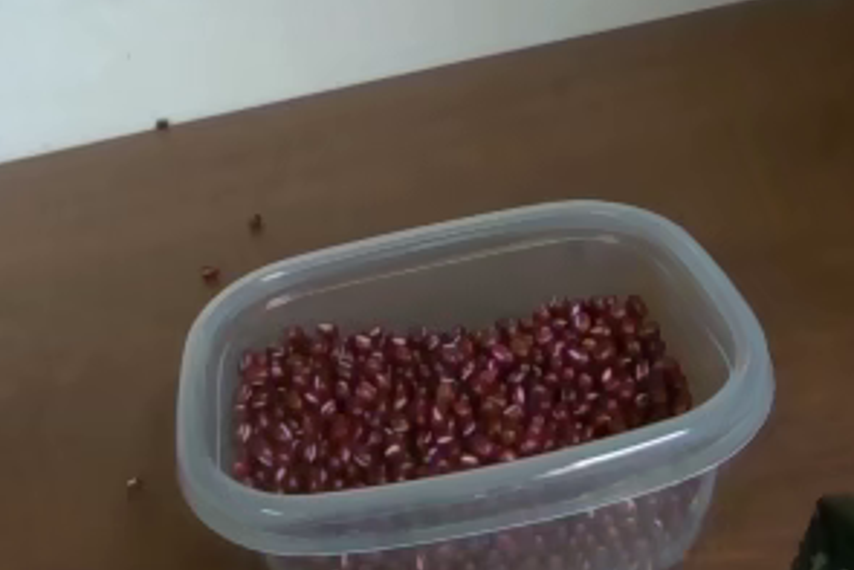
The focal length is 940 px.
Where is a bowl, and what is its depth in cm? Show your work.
Pixel: (484, 542)
Endpoints: (179, 478), (767, 361)
Span in the image = √((767 - 179)² + (478 - 361)²) = 600 px
Physical span ≈ 15.3 cm
Depth = focal length · physical span / span in the image = 940 · 15.3 / 600 = 24.0 cm
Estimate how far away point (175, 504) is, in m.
0.334
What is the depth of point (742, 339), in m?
0.244
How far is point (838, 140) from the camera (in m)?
0.463
